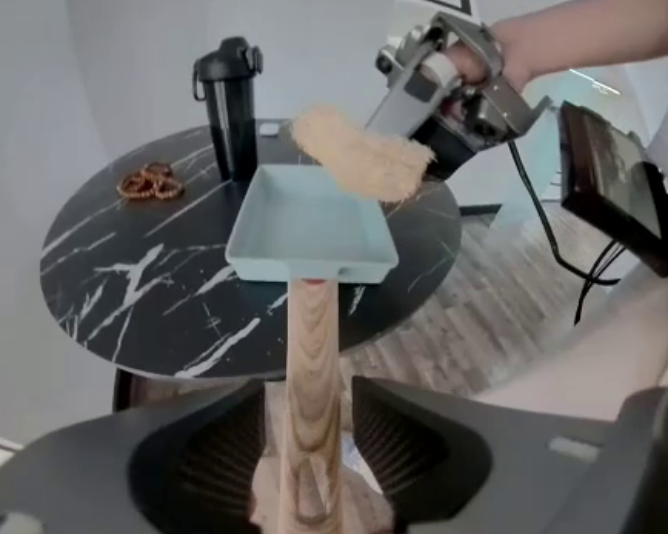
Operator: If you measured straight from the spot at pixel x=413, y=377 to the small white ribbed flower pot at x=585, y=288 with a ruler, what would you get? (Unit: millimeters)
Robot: not in view
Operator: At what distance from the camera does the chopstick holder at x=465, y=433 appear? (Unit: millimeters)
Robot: chopstick holder not found
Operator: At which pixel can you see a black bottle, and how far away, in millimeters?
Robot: x=231, y=103, 278 mm
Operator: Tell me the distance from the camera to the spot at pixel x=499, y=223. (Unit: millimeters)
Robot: about 1577 mm
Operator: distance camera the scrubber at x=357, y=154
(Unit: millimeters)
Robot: about 131 mm
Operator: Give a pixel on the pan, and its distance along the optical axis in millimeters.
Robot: x=311, y=219, 300 mm
